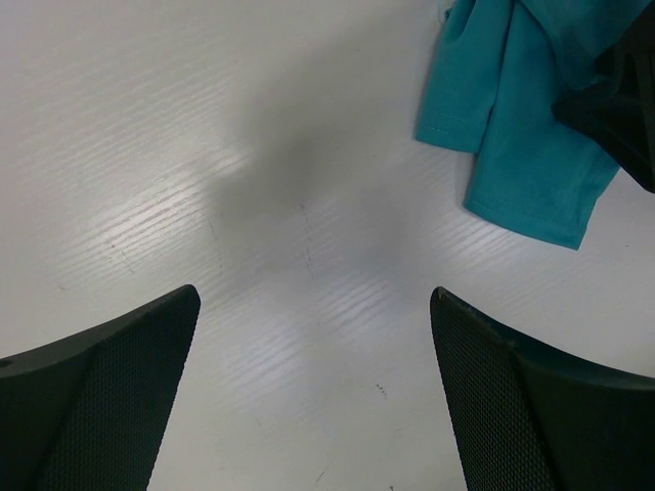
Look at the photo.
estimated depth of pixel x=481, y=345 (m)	0.100
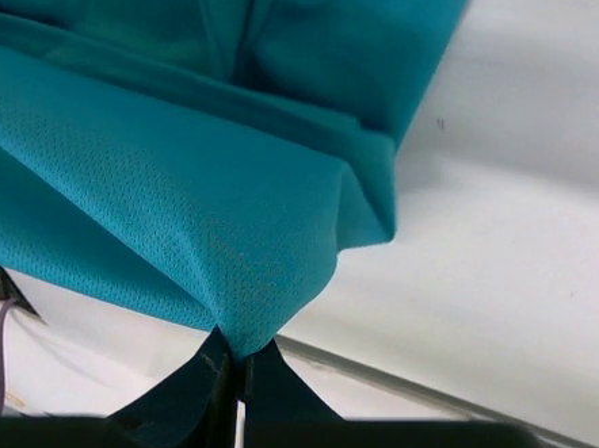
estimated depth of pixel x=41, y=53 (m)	0.226
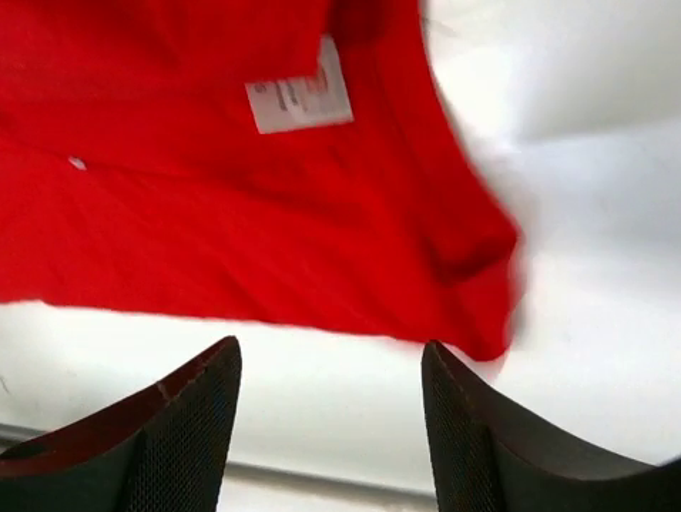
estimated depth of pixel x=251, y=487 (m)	0.391
